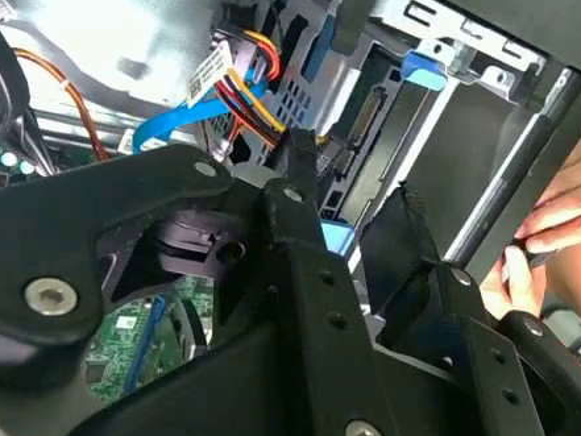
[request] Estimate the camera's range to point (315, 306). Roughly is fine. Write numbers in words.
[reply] Eight centimetres
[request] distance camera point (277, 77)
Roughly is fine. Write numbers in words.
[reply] Twenty-four centimetres
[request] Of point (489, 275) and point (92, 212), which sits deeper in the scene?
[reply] Point (489, 275)
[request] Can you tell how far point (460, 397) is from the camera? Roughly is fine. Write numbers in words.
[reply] Nine centimetres
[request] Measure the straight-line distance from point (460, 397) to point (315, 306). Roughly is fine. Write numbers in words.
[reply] Three centimetres
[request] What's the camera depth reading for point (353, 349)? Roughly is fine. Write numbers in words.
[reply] Eight centimetres
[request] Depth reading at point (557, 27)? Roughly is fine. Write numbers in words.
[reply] Eighteen centimetres
